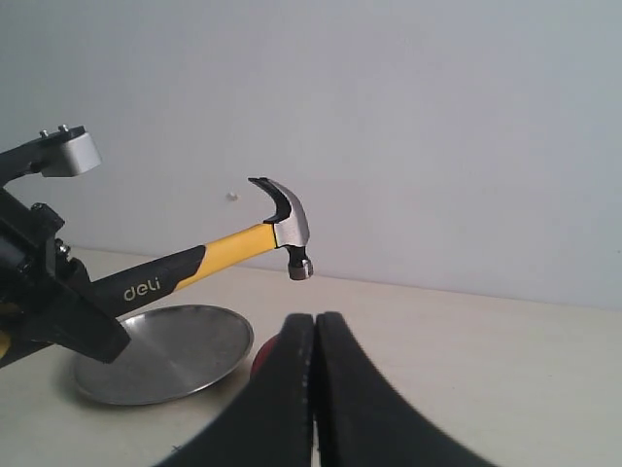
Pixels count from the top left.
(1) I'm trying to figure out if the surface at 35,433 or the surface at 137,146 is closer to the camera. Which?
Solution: surface at 35,433
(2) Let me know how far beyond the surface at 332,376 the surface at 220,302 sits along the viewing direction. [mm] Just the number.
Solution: 632
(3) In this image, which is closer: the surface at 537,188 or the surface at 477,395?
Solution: surface at 477,395
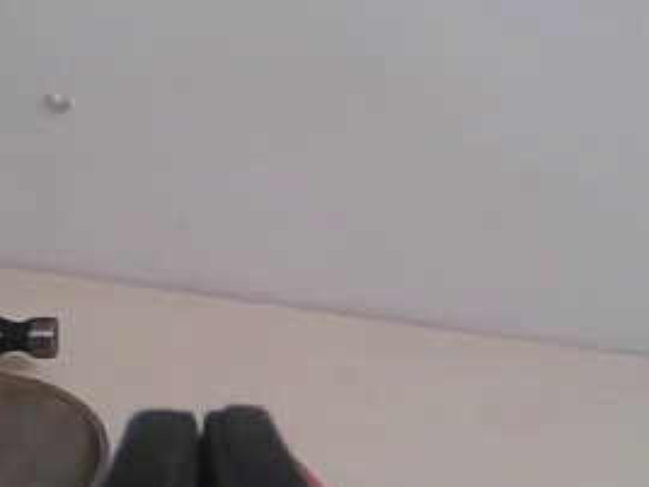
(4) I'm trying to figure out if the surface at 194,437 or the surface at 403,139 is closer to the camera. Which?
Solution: surface at 194,437
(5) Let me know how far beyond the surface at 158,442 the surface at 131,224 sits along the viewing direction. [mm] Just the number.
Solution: 717
